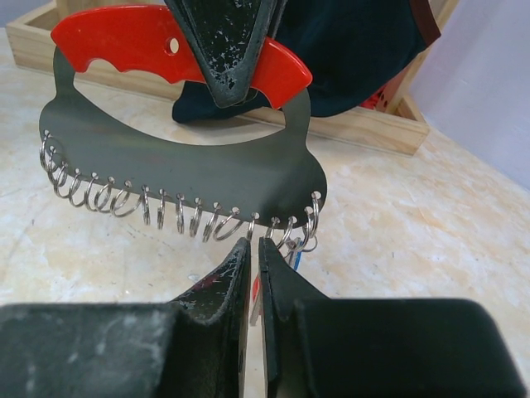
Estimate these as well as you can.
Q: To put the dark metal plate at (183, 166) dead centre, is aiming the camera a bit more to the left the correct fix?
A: yes
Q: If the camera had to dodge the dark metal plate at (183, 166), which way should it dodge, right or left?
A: right
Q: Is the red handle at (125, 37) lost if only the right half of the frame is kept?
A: yes
